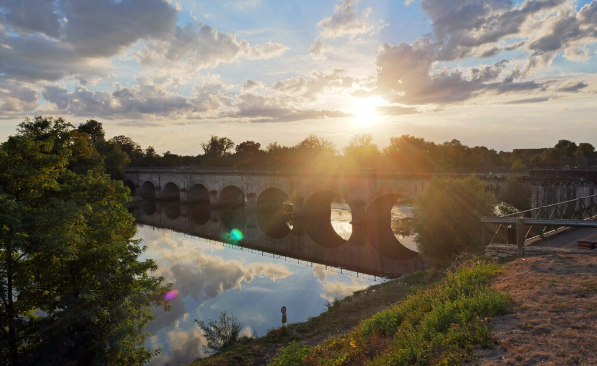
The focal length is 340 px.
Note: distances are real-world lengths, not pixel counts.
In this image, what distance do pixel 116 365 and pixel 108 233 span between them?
5.12 metres

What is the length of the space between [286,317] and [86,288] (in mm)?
11947

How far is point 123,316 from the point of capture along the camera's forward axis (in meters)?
12.4

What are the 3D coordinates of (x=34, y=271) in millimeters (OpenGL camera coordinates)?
(-9360, -3148, -12016)

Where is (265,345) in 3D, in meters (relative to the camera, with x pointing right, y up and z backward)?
(-1.50, -7.41, -15.48)

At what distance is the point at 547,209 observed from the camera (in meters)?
30.9

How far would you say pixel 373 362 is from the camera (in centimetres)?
886

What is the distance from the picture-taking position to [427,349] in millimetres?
8195

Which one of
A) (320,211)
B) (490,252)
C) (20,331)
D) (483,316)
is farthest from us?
(320,211)

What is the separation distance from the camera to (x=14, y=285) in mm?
11922

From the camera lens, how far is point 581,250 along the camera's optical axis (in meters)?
14.2

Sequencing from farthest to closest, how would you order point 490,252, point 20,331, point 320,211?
point 320,211 > point 490,252 > point 20,331

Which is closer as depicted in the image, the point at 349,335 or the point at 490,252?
the point at 349,335

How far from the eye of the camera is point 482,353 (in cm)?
753

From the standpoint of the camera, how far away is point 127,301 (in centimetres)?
1324

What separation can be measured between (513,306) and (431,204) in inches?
726

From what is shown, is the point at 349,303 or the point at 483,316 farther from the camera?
the point at 349,303

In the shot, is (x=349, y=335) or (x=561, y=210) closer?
(x=349, y=335)

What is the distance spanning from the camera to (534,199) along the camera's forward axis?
3281cm

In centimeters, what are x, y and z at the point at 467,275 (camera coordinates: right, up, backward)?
(640, -351, -1288)

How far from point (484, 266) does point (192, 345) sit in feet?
48.8

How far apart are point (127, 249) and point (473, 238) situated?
75.7ft

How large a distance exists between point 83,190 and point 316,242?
98.3 feet
